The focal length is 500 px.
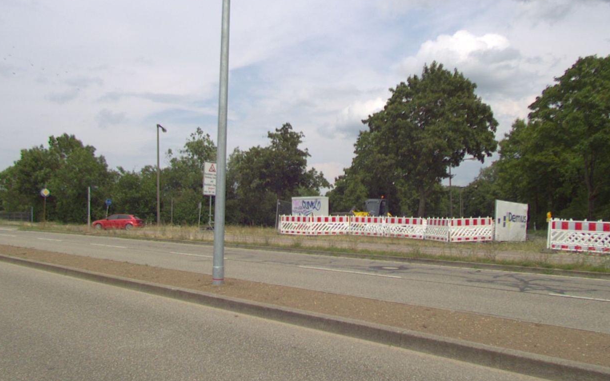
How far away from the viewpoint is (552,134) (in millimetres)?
39298

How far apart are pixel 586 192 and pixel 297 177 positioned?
2744cm

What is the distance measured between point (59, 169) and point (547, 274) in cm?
5139

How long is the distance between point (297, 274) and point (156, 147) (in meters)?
28.9

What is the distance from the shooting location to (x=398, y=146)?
41.7 meters

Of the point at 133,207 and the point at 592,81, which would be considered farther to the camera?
the point at 133,207

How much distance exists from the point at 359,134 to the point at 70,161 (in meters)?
35.9

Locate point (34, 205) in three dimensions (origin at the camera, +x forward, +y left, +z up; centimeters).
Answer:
(5634, 3110, -170)

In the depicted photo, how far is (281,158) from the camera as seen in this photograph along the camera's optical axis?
4522 cm

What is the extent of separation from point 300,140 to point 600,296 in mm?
40407

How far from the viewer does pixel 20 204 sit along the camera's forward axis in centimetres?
6028

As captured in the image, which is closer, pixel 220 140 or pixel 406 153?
pixel 220 140

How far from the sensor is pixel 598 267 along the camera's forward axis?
1213 cm

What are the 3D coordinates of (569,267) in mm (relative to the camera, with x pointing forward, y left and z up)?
(12515, -6543, -1852)

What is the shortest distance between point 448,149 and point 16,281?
106ft

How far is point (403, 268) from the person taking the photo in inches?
530

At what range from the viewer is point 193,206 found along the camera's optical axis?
50.6 meters

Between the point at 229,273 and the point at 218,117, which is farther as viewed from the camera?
the point at 229,273

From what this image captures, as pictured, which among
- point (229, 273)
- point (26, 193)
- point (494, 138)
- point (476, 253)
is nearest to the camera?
point (229, 273)

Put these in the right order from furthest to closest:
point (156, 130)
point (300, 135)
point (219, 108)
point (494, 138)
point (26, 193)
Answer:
point (26, 193)
point (300, 135)
point (494, 138)
point (156, 130)
point (219, 108)

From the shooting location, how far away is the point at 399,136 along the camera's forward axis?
43305mm

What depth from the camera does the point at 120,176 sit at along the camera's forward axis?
50.3m

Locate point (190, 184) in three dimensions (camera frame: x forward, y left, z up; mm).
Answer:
(52756, 12225, 682)
